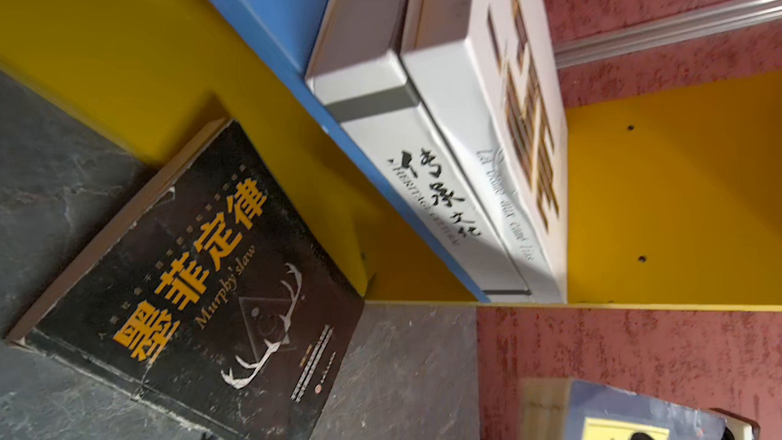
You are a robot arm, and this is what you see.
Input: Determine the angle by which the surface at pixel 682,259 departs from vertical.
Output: 0°
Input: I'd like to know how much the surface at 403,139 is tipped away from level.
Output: 89°
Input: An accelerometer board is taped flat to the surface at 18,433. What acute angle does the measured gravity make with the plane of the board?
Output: 90°
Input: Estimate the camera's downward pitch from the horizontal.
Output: 30°
